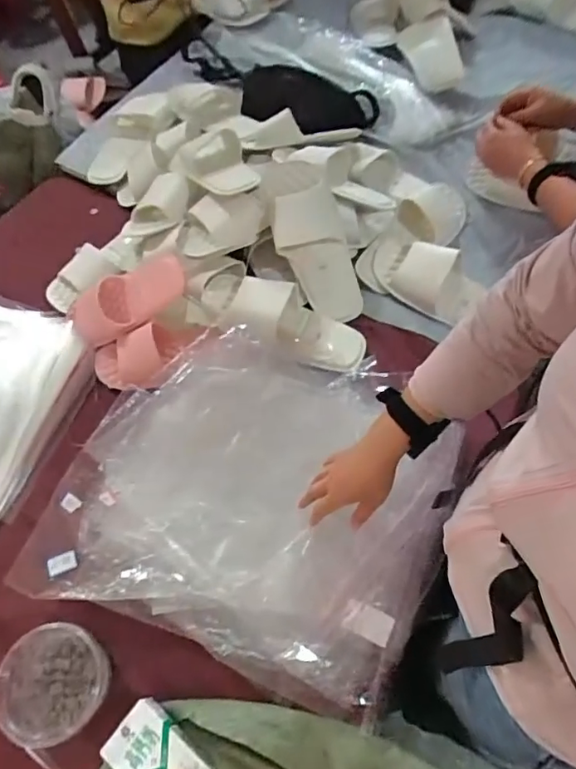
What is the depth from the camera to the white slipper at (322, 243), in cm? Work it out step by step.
Opposite edges: (288, 163), (331, 319)
Actual span across the view ≈ 26.6 cm
Apparent span = sqrt((331 - 288)^2 + (319 - 163)^2) = 162 px
Focal length ≈ 520 px
Distance = focal length * actual span / apparent span = 520 * 26.6 / 162 = 85.4 cm
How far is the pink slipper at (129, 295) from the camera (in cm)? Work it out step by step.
Opposite edges: (75, 329), (183, 268)
Actual span across the view ≈ 20.0 cm
Apparent span = sqrt((183 - 75)^2 + (329 - 268)^2) = 124 px
Distance = focal length * actual span / apparent span = 520 * 20.0 / 124 = 83.9 cm
